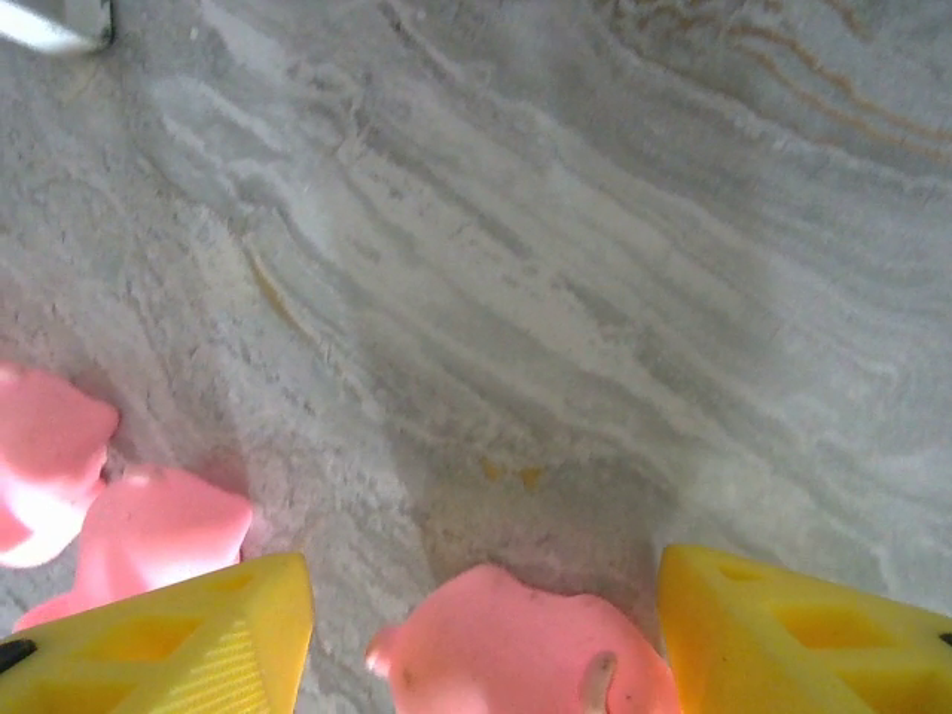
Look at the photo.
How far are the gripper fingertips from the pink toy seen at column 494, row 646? Approx. 10 mm
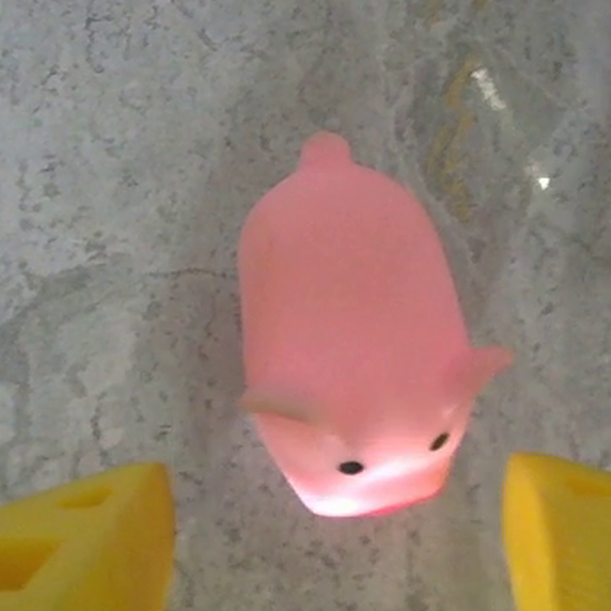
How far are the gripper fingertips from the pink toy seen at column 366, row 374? Approx. 26 mm
